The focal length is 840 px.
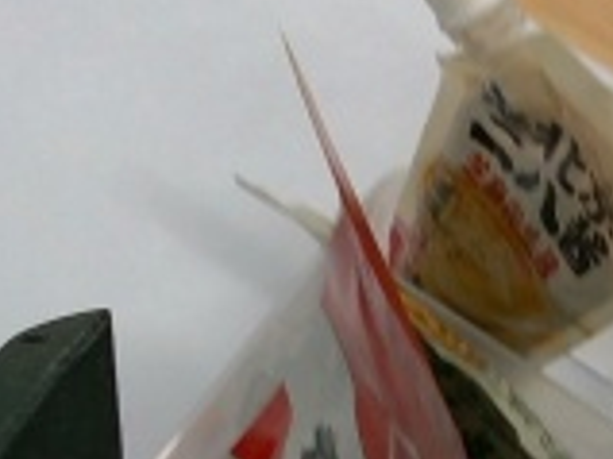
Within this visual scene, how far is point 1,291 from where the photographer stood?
12.50 inches

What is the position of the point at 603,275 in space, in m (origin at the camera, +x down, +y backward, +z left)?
(0.013, -0.237, -0.085)

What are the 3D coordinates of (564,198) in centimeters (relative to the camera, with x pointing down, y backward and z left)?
(-0.8, -23.9, -7.4)

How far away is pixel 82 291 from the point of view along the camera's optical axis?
32.3cm

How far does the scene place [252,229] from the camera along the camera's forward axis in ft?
1.140

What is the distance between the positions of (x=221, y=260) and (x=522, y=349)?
0.125 metres

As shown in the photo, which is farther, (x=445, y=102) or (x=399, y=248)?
(x=399, y=248)

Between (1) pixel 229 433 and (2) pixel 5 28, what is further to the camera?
(2) pixel 5 28

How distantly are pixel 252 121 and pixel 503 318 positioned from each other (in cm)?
15.4

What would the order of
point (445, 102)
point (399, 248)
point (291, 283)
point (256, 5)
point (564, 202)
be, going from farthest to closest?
point (256, 5) → point (291, 283) → point (399, 248) → point (445, 102) → point (564, 202)

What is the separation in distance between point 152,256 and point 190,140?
0.190 ft

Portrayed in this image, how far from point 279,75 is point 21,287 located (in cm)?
15.0

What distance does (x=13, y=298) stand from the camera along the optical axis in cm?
31.7

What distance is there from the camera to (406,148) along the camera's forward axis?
1.248 ft

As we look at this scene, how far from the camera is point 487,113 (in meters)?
0.255

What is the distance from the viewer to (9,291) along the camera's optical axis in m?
0.318

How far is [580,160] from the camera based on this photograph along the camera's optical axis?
225mm

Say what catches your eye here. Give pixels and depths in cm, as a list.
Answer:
- pouch (530,202): 25.3 cm
